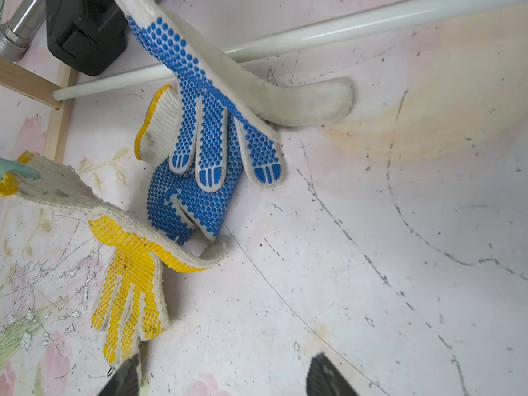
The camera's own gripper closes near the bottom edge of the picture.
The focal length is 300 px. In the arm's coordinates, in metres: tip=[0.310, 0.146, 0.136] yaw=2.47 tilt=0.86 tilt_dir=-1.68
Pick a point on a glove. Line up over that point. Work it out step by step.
Glove: pixel (131, 315)
Going straight down, the gripper lands at: (321, 328)
Error right in the picture ≈ -0.169 m
Error up in the picture ≈ -0.001 m
Picture right, in the arm's axes = (cos(yaw), sin(yaw)) = (cos(2.47), sin(2.47)) = (-0.783, 0.622)
Picture up, in the arm's axes = (-sin(yaw), cos(yaw)) = (-0.622, -0.783)
Move = error right × picture right + error up × picture up = -0.169 × (-0.783, 0.622) + (-0.001) × (-0.622, -0.783) = (0.133, -0.104) m
Target = tip + move = (0.310, 0.146) + (0.133, -0.104) = (0.443, 0.042) m
Length of the move = √(0.133² + (-0.104)²) = 0.169 m
Lined up before moving (within 0.02 m)? 0.169 ≥ 0.02, so no
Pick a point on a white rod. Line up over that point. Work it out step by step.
White rod: pixel (442, 4)
Going straight down, the gripper lands at: (321, 328)
Error right in the picture ≈ 0.087 m
Error up in the picture ≈ 0.174 m
Picture right, in the arm's axes = (cos(yaw), sin(yaw)) = (cos(2.47), sin(2.47)) = (-0.783, 0.622)
Picture up, in the arm's axes = (-sin(yaw), cos(yaw)) = (-0.622, -0.783)
Move = error right × picture right + error up × picture up = 0.087 × (-0.783, 0.622) + 0.174 × (-0.622, -0.783) = (-0.176, -0.082) m
Target = tip + move = (0.310, 0.146) + (-0.176, -0.082) = (0.134, 0.064) m
Length of the move = √((-0.176)² + (-0.082)²) = 0.194 m
Lined up before moving (within 0.02 m)? 0.194 ≥ 0.02, so no
